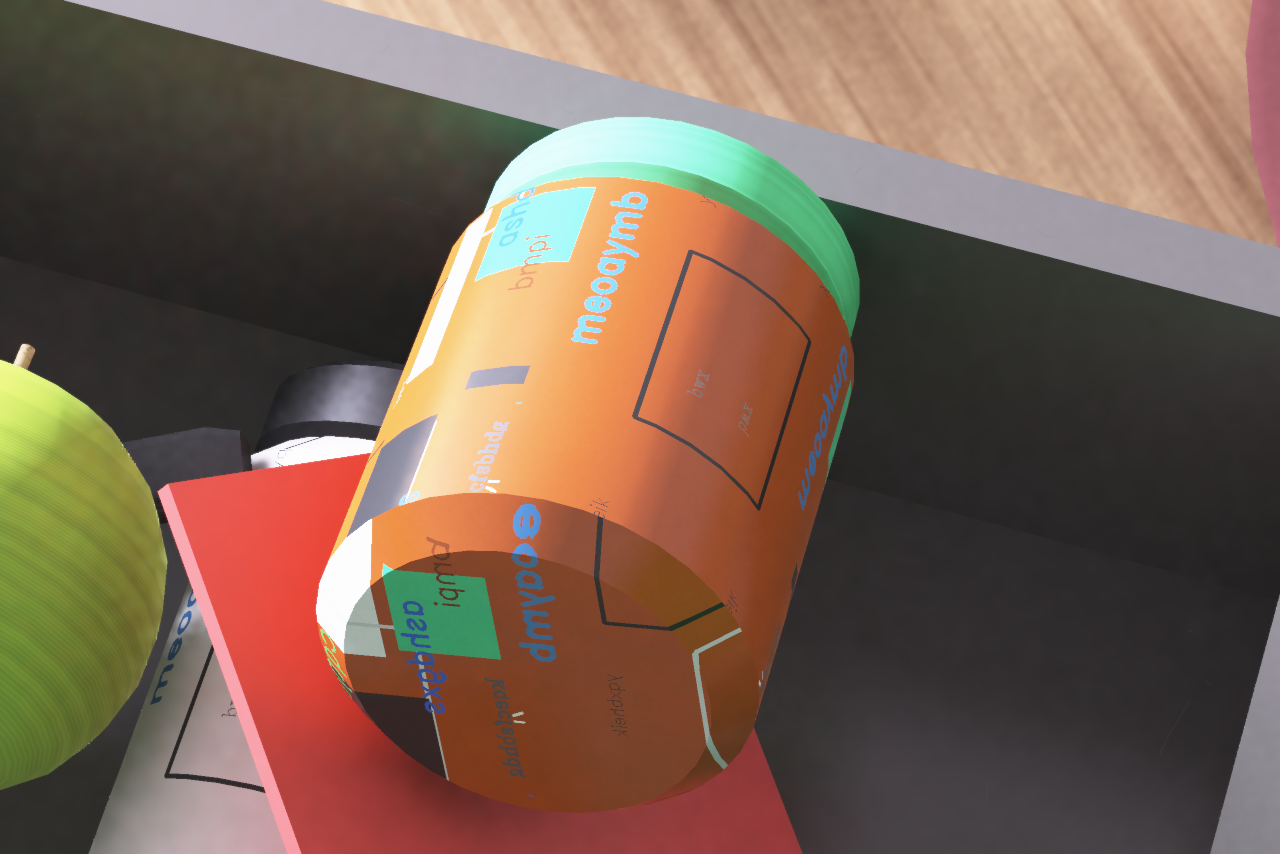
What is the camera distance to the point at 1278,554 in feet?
2.713

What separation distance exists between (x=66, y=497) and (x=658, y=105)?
0.117m

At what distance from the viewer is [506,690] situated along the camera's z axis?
0.699 metres

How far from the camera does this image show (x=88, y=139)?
0.819m

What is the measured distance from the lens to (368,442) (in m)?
0.790

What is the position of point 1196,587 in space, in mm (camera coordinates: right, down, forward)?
(102, 29, 848)

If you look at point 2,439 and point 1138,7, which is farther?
point 1138,7

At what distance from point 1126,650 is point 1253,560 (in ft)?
0.096

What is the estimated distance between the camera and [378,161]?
0.790m

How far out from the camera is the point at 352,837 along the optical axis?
2.351ft

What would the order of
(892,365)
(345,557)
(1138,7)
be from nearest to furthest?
(345,557)
(892,365)
(1138,7)

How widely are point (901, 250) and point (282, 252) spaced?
0.438ft

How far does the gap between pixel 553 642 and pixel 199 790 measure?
0.100m

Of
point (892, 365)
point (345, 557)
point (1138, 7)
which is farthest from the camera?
point (1138, 7)

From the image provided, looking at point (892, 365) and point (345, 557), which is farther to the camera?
point (892, 365)

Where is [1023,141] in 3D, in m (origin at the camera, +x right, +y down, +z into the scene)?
(0.074, -0.055, 0.888)

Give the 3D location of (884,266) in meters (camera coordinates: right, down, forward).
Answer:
(0.041, -0.027, 0.768)

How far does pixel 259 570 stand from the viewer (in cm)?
72.7

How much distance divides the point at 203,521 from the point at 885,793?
0.541ft

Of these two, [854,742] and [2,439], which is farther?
[854,742]

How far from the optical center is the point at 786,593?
2.322 ft

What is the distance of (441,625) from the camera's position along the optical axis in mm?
692

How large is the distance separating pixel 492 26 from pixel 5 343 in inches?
4.49
